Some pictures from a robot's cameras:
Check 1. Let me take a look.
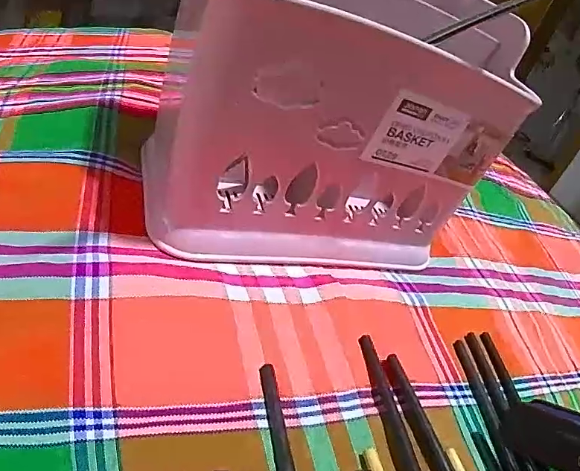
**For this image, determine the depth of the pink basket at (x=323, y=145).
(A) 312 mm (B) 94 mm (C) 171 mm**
C

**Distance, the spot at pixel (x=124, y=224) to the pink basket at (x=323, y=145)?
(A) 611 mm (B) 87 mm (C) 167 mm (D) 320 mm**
B

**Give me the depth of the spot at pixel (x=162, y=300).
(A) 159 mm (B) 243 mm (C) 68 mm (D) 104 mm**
A

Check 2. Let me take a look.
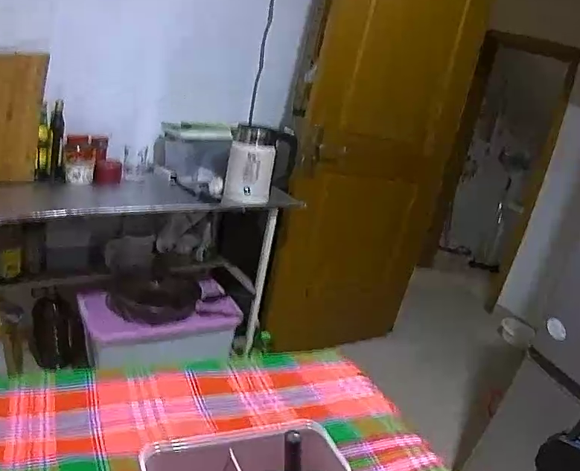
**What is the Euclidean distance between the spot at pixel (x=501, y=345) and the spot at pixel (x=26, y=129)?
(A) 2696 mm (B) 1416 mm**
A

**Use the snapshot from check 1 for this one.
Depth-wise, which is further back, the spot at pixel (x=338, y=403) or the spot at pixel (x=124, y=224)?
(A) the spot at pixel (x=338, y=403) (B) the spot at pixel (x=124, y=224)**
B

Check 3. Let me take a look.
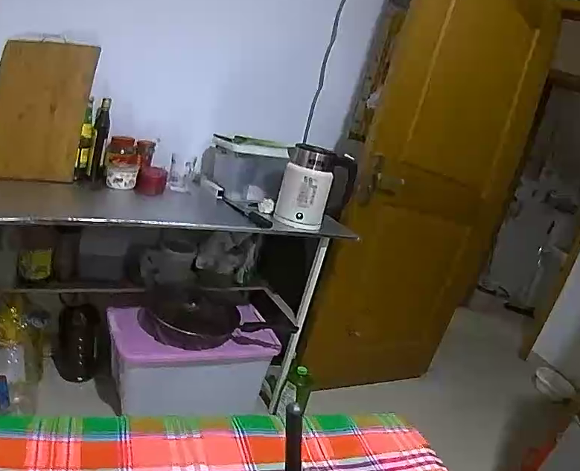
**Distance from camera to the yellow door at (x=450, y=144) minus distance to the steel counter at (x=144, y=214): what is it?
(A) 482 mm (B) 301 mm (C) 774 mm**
A

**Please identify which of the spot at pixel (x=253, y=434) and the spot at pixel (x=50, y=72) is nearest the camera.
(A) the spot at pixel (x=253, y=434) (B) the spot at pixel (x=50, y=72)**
A

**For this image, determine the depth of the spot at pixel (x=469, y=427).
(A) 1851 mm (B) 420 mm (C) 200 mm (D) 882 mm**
A

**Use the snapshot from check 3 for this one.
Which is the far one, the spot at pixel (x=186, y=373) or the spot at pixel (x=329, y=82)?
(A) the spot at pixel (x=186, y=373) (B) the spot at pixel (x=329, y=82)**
B

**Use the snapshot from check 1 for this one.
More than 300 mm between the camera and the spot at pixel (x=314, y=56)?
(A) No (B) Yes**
A

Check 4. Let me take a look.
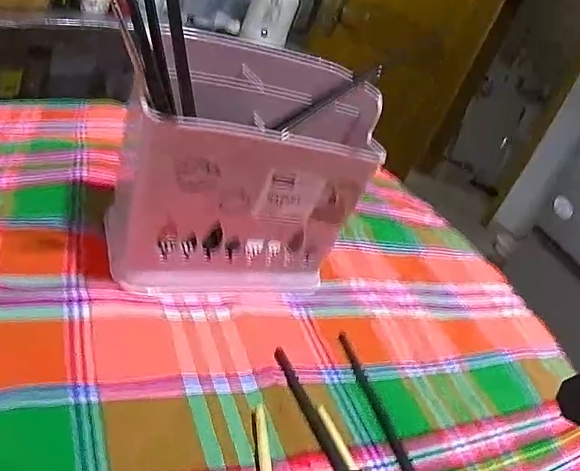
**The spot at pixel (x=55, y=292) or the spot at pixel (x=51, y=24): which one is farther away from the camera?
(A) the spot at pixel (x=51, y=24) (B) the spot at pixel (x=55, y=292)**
A

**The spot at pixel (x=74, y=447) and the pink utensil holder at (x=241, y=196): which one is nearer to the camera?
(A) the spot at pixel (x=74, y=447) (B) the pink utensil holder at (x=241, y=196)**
A

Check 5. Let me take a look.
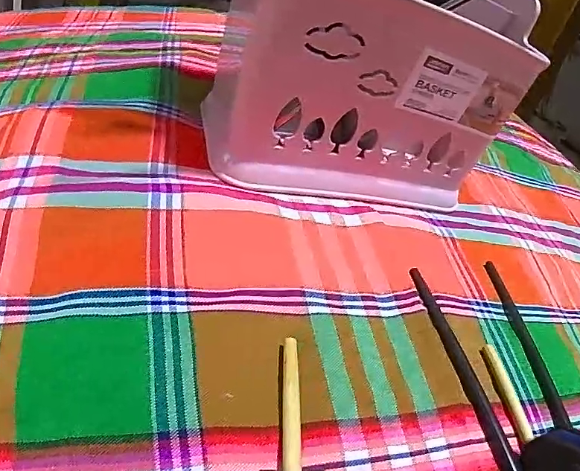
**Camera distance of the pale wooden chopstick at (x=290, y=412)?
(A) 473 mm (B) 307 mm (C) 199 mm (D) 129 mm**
D

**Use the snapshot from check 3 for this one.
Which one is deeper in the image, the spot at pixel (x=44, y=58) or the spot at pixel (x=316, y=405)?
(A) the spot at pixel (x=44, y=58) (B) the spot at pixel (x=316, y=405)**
B

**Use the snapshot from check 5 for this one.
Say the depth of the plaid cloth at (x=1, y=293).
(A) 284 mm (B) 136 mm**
B

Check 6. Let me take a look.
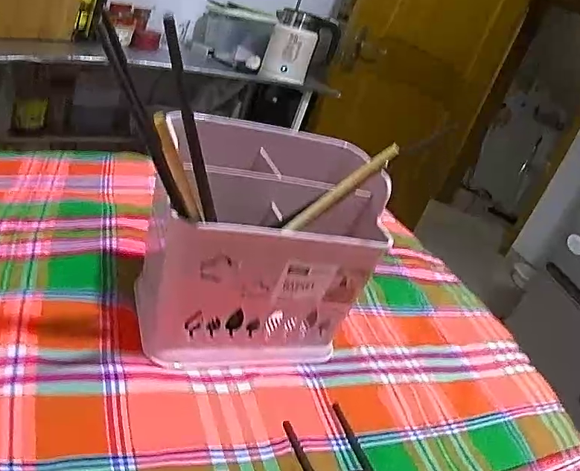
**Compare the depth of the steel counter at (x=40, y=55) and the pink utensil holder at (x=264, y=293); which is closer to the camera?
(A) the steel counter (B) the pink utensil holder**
B

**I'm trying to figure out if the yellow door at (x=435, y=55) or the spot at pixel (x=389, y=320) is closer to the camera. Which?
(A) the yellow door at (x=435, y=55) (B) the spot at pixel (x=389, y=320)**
B

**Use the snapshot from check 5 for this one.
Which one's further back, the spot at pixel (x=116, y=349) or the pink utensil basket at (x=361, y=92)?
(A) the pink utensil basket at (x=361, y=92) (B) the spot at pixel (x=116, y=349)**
A

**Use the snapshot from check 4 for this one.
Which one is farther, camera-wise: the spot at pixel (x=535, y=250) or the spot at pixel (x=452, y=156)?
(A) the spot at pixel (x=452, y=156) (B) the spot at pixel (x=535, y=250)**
A

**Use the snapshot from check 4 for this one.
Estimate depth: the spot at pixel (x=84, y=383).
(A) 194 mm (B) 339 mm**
A

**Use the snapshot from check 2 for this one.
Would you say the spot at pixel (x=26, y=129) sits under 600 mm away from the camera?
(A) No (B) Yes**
A

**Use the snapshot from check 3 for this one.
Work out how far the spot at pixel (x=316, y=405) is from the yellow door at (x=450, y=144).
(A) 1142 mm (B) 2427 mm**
A

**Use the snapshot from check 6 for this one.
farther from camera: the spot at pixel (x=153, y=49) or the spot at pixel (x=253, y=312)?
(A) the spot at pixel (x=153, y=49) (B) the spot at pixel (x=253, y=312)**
A

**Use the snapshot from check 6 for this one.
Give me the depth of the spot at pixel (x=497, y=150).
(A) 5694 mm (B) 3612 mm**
B

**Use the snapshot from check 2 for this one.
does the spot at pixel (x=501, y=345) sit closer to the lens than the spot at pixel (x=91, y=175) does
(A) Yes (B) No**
B

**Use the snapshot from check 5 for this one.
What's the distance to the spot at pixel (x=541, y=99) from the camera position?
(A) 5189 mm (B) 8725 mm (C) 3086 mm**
C

